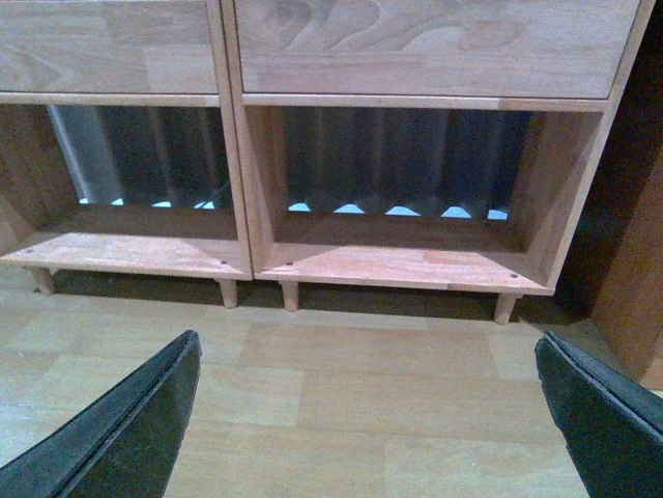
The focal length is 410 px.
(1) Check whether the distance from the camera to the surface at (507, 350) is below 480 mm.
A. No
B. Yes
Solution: A
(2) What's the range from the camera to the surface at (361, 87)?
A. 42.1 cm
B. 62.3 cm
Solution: B
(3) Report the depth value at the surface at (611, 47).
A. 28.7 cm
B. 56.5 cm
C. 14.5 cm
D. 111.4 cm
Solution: B
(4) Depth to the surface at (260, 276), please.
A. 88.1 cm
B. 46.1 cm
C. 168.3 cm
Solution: A
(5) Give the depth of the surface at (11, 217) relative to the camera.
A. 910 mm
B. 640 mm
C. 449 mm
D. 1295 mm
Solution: A
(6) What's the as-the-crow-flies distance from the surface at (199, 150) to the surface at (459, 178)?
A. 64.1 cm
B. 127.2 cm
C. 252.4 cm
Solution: A
